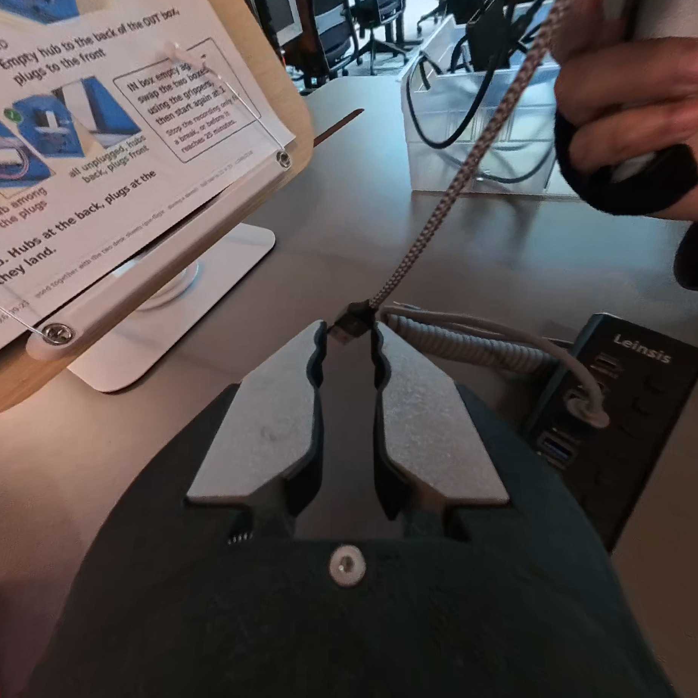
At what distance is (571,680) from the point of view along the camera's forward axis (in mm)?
38

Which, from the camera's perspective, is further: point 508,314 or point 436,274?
point 436,274

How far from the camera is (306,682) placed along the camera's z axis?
1.52 inches

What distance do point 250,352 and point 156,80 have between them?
0.190 meters

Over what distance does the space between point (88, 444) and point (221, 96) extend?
275 mm

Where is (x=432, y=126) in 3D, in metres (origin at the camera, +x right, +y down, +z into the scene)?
(0.078, -0.206, 0.285)

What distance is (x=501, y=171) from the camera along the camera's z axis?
299mm

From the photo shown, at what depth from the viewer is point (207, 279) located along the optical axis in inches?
12.35

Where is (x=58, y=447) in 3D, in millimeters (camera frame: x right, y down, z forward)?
(-218, 74, 229)

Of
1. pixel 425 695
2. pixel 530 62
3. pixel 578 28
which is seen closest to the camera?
pixel 425 695

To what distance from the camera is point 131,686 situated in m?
0.038

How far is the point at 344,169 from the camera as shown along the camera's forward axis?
41.0cm

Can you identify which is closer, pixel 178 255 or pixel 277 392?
pixel 277 392

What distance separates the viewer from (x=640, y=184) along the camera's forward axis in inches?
5.41

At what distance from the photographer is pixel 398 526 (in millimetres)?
162

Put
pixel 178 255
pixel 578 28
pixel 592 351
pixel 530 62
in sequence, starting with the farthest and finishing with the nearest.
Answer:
pixel 178 255 > pixel 592 351 > pixel 578 28 > pixel 530 62

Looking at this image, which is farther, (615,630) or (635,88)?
(635,88)

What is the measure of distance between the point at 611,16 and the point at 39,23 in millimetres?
276

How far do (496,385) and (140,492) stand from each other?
0.194 meters

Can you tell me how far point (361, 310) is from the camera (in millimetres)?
150

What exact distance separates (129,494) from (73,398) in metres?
0.265

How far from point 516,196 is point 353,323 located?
0.897ft

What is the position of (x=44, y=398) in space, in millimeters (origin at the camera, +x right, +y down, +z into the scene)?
(-259, 42, 261)
